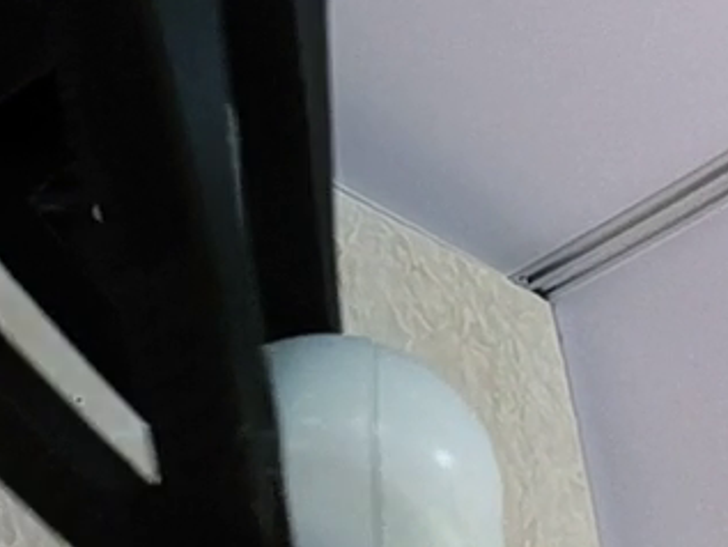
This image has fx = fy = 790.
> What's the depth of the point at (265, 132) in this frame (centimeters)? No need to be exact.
About 10cm
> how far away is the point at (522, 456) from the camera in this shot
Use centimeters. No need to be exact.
About 59cm
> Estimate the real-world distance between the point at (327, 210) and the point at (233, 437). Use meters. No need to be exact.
About 0.04m
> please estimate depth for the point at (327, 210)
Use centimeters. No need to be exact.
About 11cm
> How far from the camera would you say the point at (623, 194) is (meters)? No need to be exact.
About 0.71m
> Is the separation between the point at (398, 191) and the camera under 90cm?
Yep
